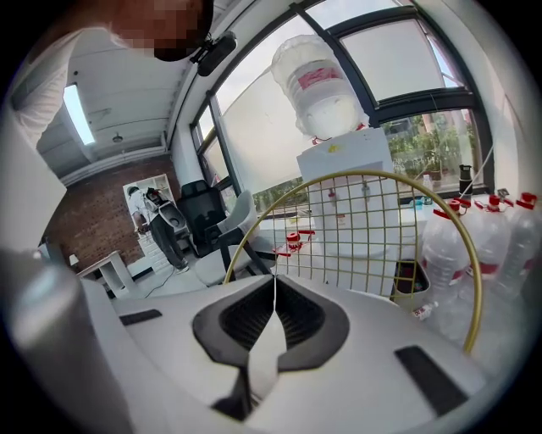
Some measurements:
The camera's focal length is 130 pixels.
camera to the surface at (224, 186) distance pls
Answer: 1.91 m.
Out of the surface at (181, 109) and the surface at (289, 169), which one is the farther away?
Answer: The surface at (181, 109).
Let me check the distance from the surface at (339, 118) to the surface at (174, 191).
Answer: 3.34 m.
